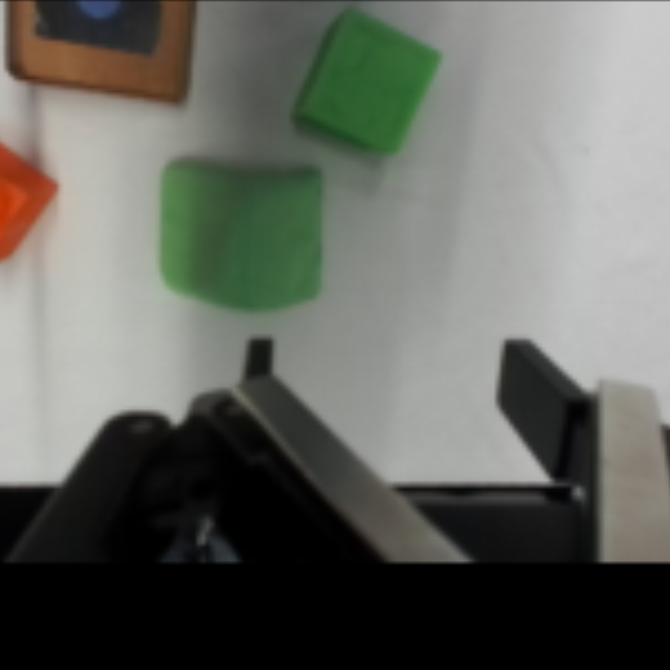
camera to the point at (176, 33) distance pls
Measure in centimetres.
approx. 25.5 centimetres
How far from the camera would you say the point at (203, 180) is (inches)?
approx. 11.4 inches
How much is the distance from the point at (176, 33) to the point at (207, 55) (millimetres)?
approx. 42 millimetres
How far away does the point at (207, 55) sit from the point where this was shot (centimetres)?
approx. 29.5 centimetres
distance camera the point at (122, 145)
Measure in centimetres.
approx. 30.2 centimetres
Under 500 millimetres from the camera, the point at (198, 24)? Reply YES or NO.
YES
